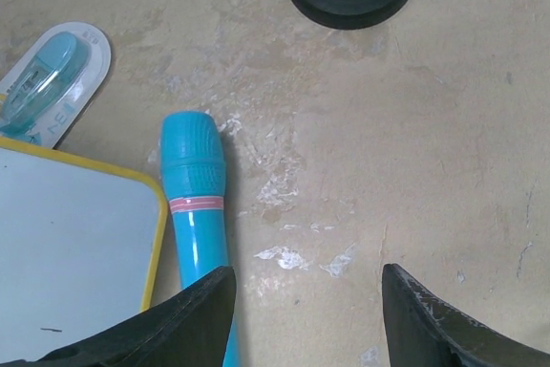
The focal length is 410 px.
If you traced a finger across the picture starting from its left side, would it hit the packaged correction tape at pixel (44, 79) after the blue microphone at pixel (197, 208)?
No
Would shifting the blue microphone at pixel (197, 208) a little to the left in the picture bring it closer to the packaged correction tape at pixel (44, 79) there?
Yes
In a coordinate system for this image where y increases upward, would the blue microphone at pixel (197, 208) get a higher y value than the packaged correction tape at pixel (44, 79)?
No
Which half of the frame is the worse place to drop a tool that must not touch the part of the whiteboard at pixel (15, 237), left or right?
Left
